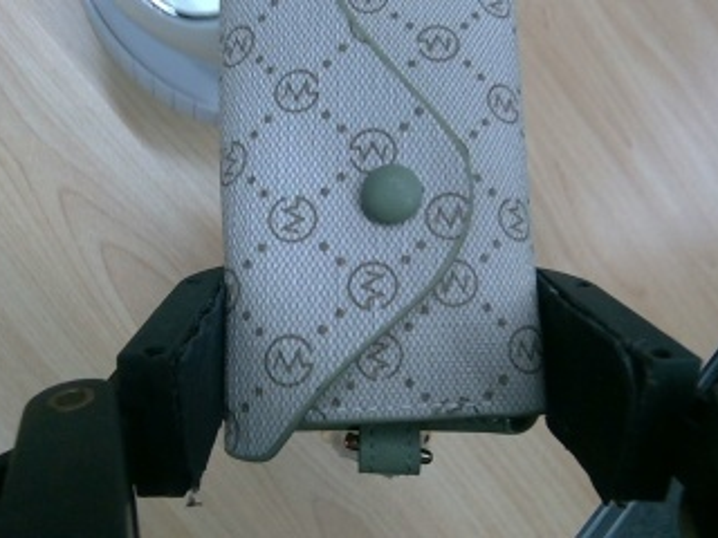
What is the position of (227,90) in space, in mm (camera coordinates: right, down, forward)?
(-24, -33, 88)

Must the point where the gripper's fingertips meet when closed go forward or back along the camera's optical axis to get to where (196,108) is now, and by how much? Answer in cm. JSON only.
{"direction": "forward", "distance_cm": 10.1}

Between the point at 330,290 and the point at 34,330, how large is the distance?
16.8cm

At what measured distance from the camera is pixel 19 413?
186 mm

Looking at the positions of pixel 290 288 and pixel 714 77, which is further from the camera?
pixel 714 77

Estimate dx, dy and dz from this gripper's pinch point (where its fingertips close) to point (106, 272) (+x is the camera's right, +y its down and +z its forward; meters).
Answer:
(-0.112, -0.005, 0.090)

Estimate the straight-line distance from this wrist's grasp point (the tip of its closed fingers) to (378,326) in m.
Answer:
0.029

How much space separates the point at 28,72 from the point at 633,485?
251 millimetres

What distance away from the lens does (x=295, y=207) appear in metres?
0.085

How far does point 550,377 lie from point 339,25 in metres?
0.074

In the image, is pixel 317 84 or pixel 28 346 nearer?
pixel 317 84

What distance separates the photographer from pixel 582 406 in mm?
80

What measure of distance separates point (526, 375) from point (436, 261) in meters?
0.026

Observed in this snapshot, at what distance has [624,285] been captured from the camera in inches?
11.73

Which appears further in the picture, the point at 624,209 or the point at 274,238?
the point at 624,209

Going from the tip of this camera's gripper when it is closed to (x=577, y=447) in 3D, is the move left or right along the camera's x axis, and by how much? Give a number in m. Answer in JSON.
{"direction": "right", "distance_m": 0.032}

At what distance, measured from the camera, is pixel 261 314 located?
0.083m

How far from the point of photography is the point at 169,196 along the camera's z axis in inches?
8.47

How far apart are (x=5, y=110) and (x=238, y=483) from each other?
0.187 meters

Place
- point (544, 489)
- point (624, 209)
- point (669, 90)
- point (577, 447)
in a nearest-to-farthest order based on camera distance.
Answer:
1. point (577, 447)
2. point (544, 489)
3. point (624, 209)
4. point (669, 90)

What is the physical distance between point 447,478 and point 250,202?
20.8 centimetres

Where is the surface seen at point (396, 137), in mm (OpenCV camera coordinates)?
(6, -23, 87)

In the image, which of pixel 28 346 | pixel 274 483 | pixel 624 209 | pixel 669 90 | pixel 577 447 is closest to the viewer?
pixel 577 447

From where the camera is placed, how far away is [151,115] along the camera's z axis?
21.7 centimetres

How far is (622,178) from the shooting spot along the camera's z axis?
30.8cm

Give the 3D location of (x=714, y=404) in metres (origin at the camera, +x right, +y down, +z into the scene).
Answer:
(0.047, 0.018, 0.066)

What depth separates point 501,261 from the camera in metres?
0.088
